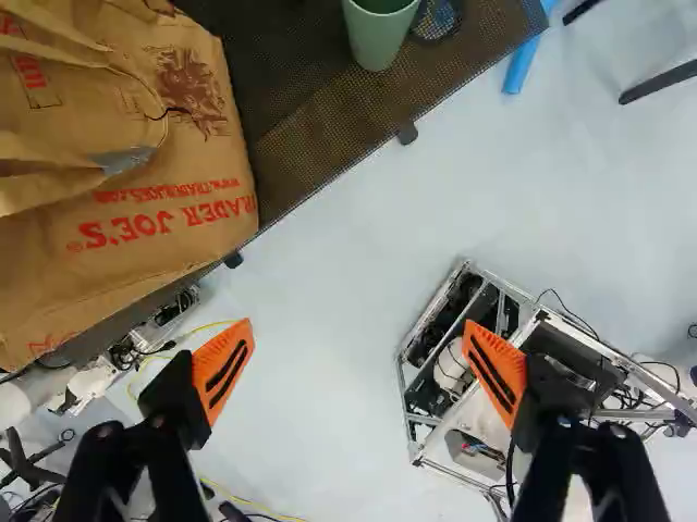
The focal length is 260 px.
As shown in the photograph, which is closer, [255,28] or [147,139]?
[147,139]

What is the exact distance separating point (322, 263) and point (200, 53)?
83.3 centimetres

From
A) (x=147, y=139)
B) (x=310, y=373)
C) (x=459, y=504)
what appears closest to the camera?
(x=147, y=139)

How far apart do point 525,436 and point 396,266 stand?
1.005m

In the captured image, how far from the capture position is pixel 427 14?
1.140 ft

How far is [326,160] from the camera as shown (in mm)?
417

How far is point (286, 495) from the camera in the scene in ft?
5.228

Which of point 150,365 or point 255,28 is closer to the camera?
point 255,28

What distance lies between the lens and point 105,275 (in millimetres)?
220

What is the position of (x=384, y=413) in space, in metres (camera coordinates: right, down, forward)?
(0.137, 0.745, 1.360)

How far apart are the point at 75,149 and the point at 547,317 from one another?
0.815 metres

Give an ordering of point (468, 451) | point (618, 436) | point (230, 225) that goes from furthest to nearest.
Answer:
point (468, 451) → point (230, 225) → point (618, 436)

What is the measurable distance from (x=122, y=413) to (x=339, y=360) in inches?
51.77

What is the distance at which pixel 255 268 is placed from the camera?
114.9cm

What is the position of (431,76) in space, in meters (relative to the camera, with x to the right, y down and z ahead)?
(0.106, -0.285, 0.372)

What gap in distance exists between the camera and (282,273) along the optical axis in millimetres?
1151

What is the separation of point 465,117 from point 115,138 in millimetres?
1005

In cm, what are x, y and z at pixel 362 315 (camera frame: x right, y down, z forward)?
(1.5, 20.2, 119.3)

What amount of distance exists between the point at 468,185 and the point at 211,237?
0.944m

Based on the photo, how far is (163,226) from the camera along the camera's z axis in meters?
0.287

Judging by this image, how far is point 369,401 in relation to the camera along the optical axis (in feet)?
4.405

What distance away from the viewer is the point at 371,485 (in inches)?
60.20
